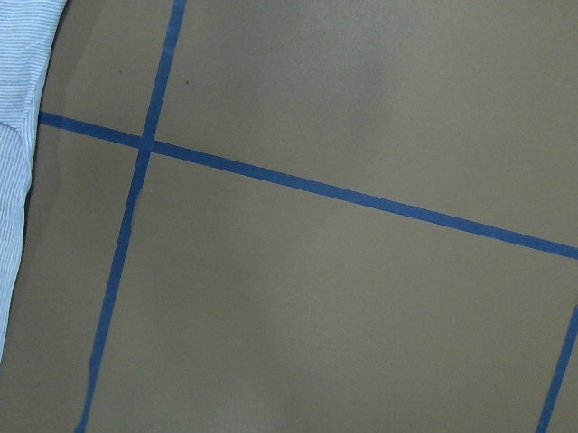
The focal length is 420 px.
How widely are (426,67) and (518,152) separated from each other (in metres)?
0.108

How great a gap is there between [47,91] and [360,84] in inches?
10.07

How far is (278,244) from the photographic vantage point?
1.167 feet

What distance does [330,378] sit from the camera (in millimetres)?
367

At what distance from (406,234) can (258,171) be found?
5.43 inches

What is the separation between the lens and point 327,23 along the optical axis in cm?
34.2

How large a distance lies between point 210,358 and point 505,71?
35.0cm

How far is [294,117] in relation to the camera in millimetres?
348

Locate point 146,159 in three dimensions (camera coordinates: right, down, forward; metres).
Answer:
(-0.118, -0.046, 0.345)

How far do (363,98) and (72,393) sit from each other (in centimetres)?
35.3

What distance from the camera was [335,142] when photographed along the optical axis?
0.351 m

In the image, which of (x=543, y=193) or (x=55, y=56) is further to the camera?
(x=543, y=193)

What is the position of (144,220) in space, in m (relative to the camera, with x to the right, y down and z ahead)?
(-0.121, 0.004, 0.349)

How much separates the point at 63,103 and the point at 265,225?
0.191 m

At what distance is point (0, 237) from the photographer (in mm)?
342

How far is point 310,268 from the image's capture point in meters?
0.358

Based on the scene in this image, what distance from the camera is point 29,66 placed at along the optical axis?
32.4 centimetres

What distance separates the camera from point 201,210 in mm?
351

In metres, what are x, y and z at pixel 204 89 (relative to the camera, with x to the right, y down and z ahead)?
(-0.070, -0.103, 0.343)
